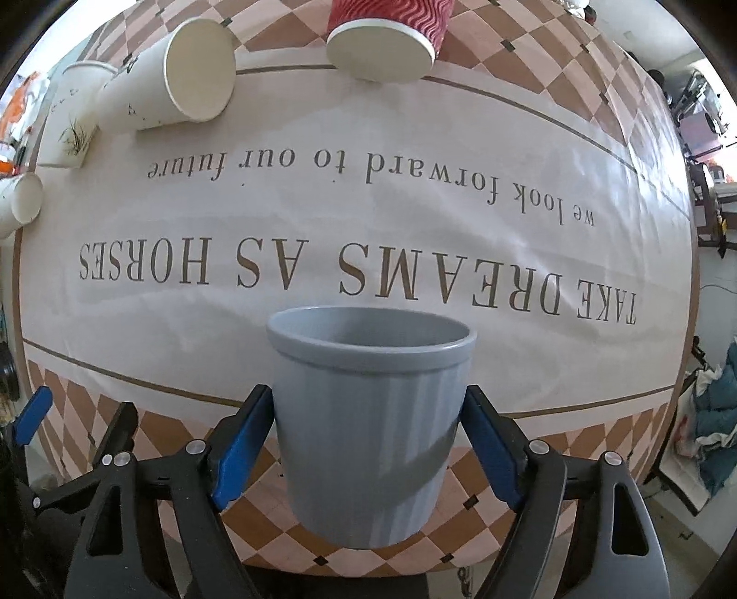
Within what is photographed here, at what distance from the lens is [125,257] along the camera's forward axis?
14.4cm

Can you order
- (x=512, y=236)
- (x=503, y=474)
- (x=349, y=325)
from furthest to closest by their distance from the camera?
(x=512, y=236) → (x=349, y=325) → (x=503, y=474)

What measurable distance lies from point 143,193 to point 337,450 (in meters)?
0.201

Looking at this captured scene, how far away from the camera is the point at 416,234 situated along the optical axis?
6.05 inches

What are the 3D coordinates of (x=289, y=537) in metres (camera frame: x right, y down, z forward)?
(-0.065, 0.190, 0.180)

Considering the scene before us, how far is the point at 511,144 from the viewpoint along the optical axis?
0.148 metres

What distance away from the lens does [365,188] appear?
149mm

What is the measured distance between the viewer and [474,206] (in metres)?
0.153

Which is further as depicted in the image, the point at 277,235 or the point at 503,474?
the point at 277,235

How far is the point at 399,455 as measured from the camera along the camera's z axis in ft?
0.274

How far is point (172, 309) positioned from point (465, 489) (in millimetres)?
245

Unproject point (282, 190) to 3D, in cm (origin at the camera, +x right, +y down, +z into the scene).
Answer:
(-4.7, -7.0, 14.6)

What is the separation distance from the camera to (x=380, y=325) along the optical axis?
0.137m

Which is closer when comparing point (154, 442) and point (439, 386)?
point (439, 386)

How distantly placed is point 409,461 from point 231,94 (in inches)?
9.03

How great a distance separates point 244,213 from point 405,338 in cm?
11.4

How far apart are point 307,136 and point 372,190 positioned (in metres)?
0.053

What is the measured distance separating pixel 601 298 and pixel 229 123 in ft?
0.973

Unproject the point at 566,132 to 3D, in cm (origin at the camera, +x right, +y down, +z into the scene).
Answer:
(15.9, -14.3, 14.8)

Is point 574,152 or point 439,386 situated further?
point 574,152

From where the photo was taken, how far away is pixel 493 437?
0.079 metres

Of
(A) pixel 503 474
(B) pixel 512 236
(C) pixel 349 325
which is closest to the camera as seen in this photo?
(A) pixel 503 474

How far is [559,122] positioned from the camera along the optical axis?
0.480 ft
